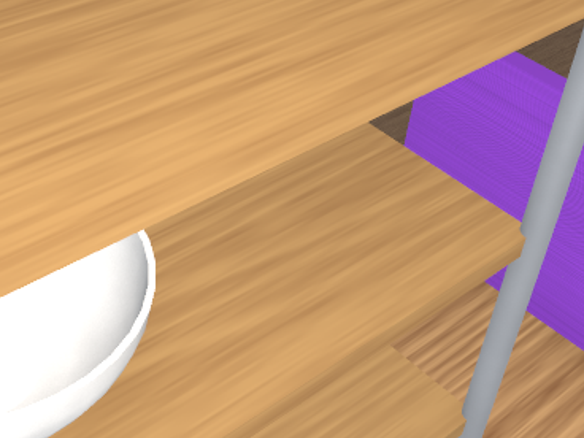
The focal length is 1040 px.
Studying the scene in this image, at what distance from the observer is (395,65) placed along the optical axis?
37.8cm

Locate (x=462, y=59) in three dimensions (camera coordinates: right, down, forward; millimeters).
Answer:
(65, -61, 396)

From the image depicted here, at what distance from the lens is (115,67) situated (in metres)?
0.36

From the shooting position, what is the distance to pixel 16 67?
1.150 feet

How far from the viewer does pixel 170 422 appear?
1.398 feet

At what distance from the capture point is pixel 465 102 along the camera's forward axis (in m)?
0.91

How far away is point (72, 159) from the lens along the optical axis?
0.32 meters

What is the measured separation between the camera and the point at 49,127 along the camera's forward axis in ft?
1.07

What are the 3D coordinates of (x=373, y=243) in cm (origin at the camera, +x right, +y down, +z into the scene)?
(4.1, 1.2, 52.7)

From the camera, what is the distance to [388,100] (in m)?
0.37

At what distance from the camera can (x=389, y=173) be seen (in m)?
0.57
